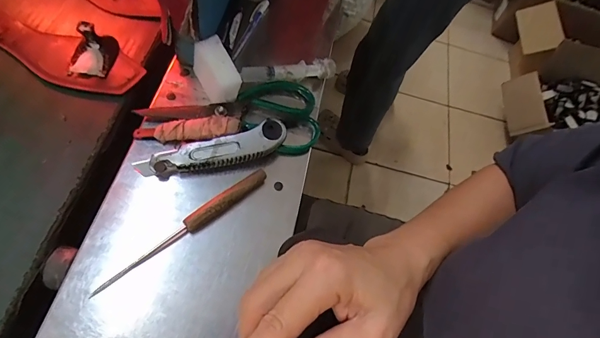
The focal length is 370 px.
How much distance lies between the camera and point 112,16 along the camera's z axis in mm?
510

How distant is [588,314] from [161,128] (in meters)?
0.393

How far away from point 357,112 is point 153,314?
127.4cm

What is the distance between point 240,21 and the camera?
51.1cm

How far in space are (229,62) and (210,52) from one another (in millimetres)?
26

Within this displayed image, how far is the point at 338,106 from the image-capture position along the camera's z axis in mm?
1592

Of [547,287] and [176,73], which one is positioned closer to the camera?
[547,287]

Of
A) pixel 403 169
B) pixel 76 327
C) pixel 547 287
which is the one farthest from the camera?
pixel 403 169

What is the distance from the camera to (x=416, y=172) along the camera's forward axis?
4.804 feet

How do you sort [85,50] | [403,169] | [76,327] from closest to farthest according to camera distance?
[76,327] → [85,50] → [403,169]

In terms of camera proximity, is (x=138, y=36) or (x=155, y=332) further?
(x=138, y=36)

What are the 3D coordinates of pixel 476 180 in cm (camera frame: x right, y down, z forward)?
(17.7, 1.1, 36.6)

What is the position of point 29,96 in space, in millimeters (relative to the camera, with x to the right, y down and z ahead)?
(-314, -84, 426)

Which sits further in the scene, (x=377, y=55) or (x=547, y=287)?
(x=377, y=55)

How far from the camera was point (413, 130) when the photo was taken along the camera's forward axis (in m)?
1.517

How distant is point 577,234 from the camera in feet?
0.678

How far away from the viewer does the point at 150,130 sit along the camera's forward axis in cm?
41.6

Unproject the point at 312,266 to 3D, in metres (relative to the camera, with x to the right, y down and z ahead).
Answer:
(0.007, 0.058, 0.219)

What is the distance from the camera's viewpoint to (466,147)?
5.112ft

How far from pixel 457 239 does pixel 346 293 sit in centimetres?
12.4

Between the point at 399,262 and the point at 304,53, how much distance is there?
510mm

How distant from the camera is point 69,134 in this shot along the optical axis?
1.362 ft

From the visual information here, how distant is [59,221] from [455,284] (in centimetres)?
37.5
